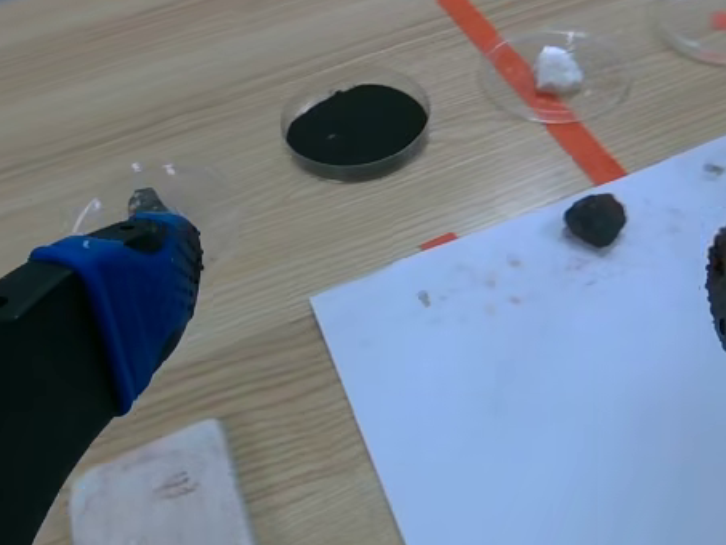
The z-distance from the camera to the spot at (656,52) is 389 mm.
The depth of the spot at (201,56) is 442 mm.
The estimated depth of the spot at (45,29) from the camera is 486 mm.
Out of the spot at (693,106) and the spot at (146,438), the one further from the camera is the spot at (693,106).
Measured in 3D, the distance from the spot at (90,226) to the spot at (180,508) is 182 mm.
The spot at (90,226) is at a depth of 359 mm.
